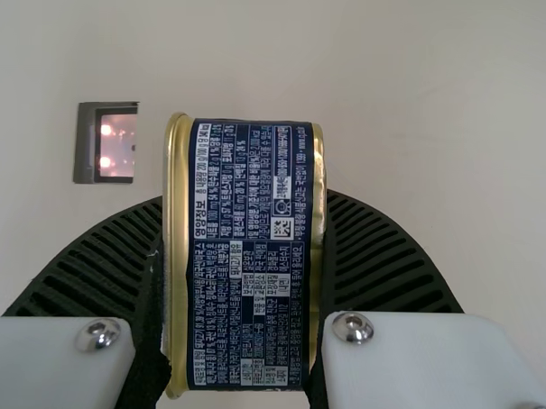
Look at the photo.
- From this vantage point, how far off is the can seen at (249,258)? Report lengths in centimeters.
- 10.6 cm, roughly.
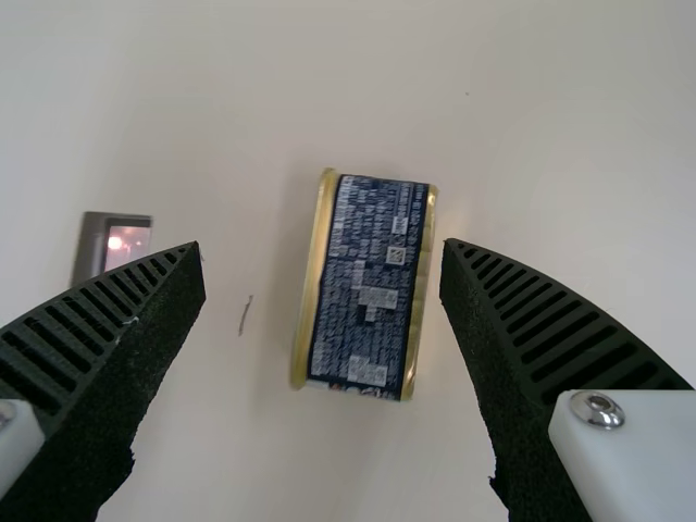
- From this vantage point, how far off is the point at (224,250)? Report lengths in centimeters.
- 26.2 cm, roughly.
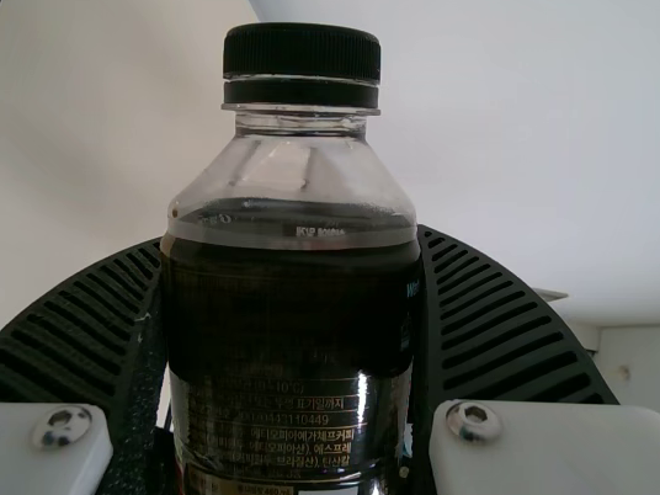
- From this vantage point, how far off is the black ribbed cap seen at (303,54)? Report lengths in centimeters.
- 9.8 cm, roughly.
